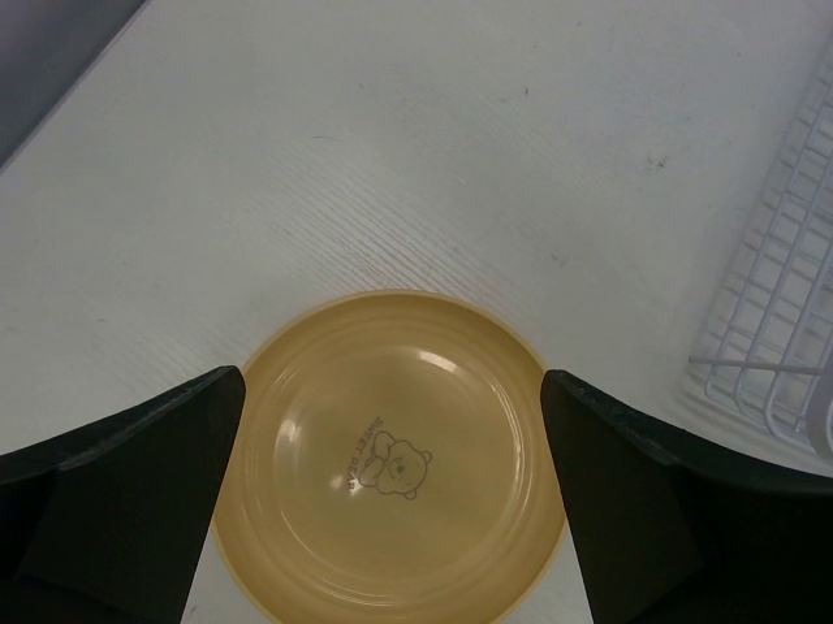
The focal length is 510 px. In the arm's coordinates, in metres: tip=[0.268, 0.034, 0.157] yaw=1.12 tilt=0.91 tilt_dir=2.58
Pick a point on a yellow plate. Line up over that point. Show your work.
Yellow plate: at (388, 494)
Going straight down, the gripper lands at: (365, 355)
Gap right in the image ≈ 0.014 m
Gap up in the image ≈ -0.080 m
Image right, in the arm's axes = (cos(yaw), sin(yaw)) = (cos(1.12), sin(1.12)) = (0.436, 0.900)
Image up, in the arm's axes = (-sin(yaw), cos(yaw)) = (-0.900, 0.436)
Move = gap right * image right + gap up * image up = 0.014 * (0.436, 0.900) + (-0.080) * (-0.900, 0.436) = (0.078, -0.022) m
Target = tip + move = (0.268, 0.034) + (0.078, -0.022) = (0.346, 0.012) m
Length of the move = sqrt(0.078^2 + (-0.022)^2) = 0.081 m
Lined up before moving (within 0.02 m)? 0.081 >= 0.02, so no
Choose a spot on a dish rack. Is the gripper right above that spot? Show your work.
Dish rack: at (782, 395)
Going straight down, the gripper lands at: (365, 355)
Gap right in the image ≈ 0.264 m
Gap up in the image ≈ -0.026 m
Image right, in the arm's axes = (cos(yaw), sin(yaw)) = (cos(1.12), sin(1.12)) = (0.436, 0.900)
Image up, in the arm's axes = (-sin(yaw), cos(yaw)) = (-0.900, 0.436)
Move = gap right * image right + gap up * image up = 0.264 * (0.436, 0.900) + (-0.026) * (-0.900, 0.436) = (0.139, 0.226) m
Target = tip + move = (0.268, 0.034) + (0.139, 0.226) = (0.407, 0.260) m
Length of the move = sqrt(0.139^2 + 0.226^2) = 0.265 m
Lined up (within 0.02 m)? 0.265 >= 0.02, so no
